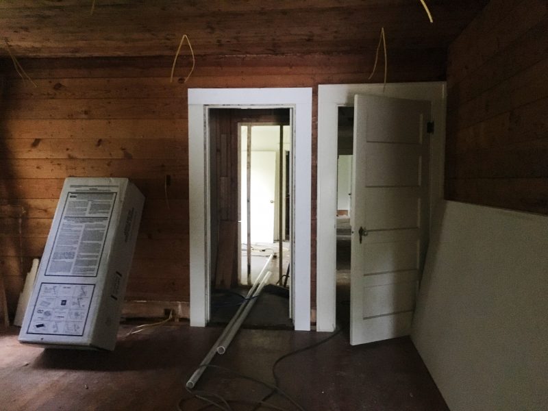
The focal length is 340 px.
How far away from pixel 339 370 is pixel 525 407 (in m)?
1.19

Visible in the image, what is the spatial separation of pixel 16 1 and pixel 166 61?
3.56 feet

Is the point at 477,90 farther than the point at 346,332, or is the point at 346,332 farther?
the point at 346,332

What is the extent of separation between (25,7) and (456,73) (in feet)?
9.69

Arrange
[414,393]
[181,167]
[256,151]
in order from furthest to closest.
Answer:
[256,151] → [181,167] → [414,393]

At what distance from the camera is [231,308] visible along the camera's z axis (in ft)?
11.3

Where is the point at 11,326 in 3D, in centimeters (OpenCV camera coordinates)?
(-234, 108, 303)

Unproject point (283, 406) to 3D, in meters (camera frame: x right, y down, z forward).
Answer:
(0.06, 1.15, 1.94)

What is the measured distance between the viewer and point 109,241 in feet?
8.34

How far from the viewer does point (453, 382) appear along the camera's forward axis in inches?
74.8

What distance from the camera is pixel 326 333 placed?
2.89m

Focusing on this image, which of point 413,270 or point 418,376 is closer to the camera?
point 418,376

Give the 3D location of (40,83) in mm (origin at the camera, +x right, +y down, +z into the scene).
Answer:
(-2066, -1083, 3008)

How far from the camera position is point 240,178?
421 cm

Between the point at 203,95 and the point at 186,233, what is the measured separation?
1.21 meters

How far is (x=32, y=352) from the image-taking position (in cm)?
260

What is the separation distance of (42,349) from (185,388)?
1.39m

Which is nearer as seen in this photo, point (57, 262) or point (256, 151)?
point (57, 262)

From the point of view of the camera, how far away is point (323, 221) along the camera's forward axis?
286 cm

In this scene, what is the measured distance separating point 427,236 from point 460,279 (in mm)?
792

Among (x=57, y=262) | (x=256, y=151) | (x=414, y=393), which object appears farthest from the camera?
(x=256, y=151)

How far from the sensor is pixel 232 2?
2029 millimetres

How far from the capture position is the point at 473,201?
224 cm
